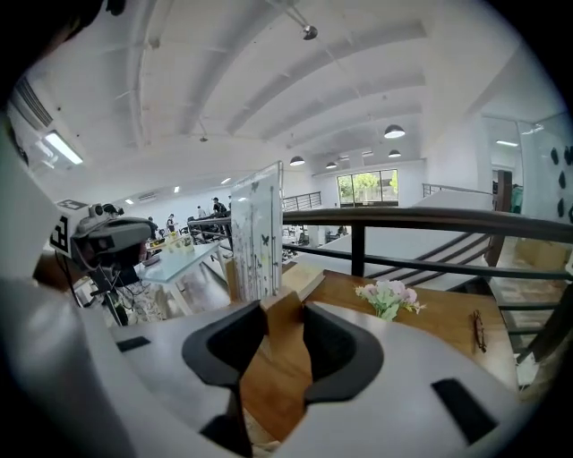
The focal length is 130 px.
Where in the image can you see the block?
[284, 309]

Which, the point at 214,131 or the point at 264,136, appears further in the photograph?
the point at 264,136

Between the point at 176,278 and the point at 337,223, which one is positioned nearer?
the point at 337,223

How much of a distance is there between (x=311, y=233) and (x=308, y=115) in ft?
22.99

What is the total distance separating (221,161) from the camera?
3.97 meters

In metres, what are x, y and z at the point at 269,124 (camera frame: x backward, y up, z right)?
(-3.800, 3.651, -0.601)

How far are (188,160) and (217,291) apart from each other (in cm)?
409.4

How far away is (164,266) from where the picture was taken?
41.26 inches

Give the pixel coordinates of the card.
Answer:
(258,233)

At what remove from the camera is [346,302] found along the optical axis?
1.413 ft

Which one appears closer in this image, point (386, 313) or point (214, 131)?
point (386, 313)

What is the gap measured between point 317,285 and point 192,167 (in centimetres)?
489.1

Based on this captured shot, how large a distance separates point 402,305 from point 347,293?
0.20 m

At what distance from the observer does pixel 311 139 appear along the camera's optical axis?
4640 mm

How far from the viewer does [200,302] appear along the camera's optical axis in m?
1.57

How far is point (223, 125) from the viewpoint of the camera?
328.0 centimetres

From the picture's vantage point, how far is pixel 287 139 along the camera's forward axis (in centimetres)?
459.8

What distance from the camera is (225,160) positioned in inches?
158.61

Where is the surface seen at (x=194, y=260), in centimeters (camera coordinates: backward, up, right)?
(-109.5, -25.0, -84.9)
